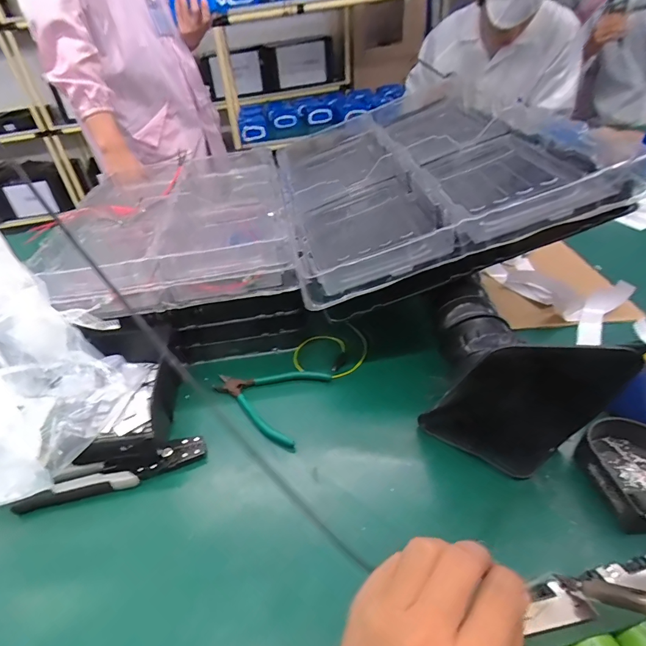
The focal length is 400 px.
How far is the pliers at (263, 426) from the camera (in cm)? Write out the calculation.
Edges: (219, 378), (333, 378)
Physical span across the line of sight ≈ 14.6 cm
Span in the image = 333 − 219 = 114 px
Depth = focal length × physical span / span in the image = 400 × 14.6 / 114 = 51.2 cm
